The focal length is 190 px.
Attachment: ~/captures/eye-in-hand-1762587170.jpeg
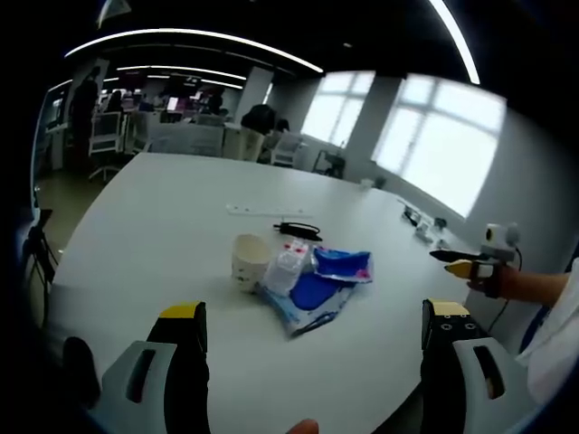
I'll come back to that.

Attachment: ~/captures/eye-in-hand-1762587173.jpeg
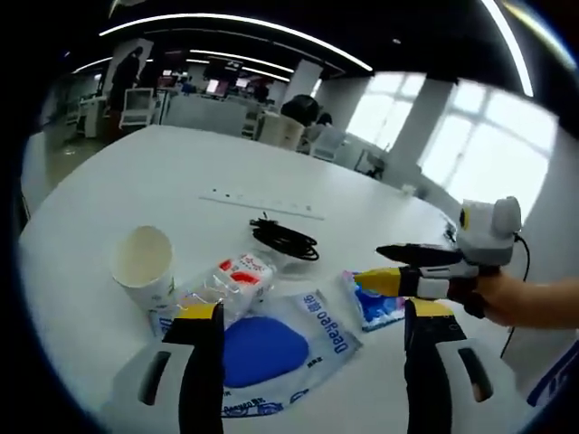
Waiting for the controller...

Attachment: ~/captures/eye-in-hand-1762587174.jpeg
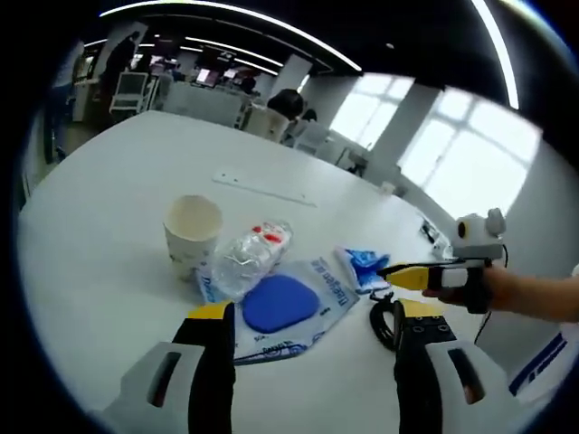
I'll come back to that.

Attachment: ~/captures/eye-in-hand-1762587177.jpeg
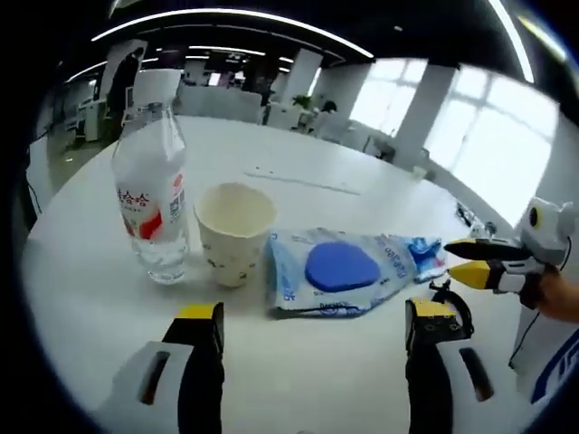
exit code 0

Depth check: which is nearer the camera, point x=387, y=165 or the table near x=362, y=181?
table near x=362, y=181
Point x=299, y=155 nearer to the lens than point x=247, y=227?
No
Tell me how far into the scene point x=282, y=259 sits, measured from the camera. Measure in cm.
21.0
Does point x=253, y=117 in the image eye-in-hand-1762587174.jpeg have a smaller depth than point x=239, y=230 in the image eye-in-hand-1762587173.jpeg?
No
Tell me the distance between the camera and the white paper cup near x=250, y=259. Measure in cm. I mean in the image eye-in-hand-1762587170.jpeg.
27.3
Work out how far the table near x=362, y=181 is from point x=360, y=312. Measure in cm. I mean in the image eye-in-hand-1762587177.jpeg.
47.2
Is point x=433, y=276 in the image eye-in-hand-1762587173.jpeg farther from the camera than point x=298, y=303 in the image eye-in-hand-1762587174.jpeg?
No
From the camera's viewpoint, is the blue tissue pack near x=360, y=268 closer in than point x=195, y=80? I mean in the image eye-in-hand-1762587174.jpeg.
Yes
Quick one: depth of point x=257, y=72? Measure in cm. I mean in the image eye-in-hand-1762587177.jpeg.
178.4
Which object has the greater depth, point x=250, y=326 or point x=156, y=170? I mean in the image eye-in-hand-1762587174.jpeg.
point x=156, y=170
